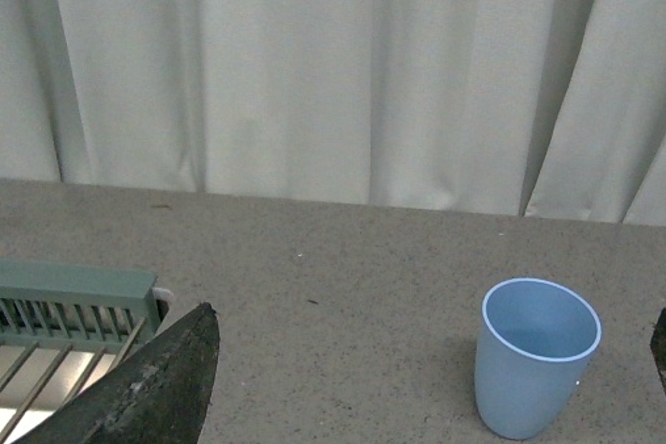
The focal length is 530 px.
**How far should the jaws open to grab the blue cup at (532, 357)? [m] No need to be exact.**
0.07m

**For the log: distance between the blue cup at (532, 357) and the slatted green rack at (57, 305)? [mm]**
431mm

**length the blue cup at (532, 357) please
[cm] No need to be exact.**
12cm

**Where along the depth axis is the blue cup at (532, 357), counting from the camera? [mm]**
322mm

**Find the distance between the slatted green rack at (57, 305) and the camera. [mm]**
487mm

